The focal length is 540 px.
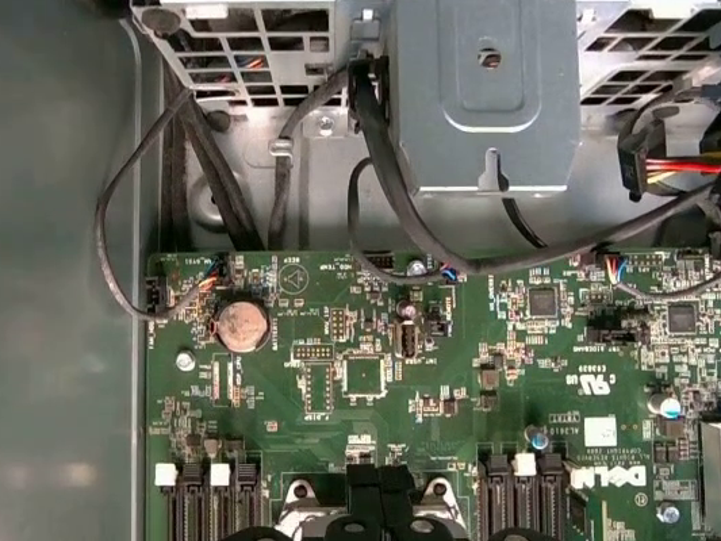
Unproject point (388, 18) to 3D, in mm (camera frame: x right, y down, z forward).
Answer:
(8, -71, 149)

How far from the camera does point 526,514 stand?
0.703 ft

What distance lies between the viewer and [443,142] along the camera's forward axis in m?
0.140

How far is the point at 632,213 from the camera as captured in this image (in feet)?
0.790

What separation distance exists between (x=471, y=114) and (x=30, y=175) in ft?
0.387

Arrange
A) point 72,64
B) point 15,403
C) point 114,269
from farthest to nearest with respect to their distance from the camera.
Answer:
point 114,269
point 72,64
point 15,403

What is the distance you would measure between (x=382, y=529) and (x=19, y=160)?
4.93 inches

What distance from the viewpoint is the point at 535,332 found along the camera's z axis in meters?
0.223

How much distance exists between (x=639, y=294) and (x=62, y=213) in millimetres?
205

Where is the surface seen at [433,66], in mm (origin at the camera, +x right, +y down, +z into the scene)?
(19, -54, 141)

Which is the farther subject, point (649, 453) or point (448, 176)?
point (649, 453)

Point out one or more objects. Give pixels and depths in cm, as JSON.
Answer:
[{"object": "round silver coin battery", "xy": [240, 325], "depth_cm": 21.1}, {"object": "grey sheet-metal drive cage", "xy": [486, 65], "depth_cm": 14.2}]

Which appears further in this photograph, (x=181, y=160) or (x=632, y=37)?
(x=181, y=160)

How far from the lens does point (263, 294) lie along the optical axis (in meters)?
0.218

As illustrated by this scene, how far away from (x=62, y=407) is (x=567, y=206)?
211mm

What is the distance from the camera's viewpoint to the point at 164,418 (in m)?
0.214

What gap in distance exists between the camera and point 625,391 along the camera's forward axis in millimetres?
223

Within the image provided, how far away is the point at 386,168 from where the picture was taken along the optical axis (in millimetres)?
148
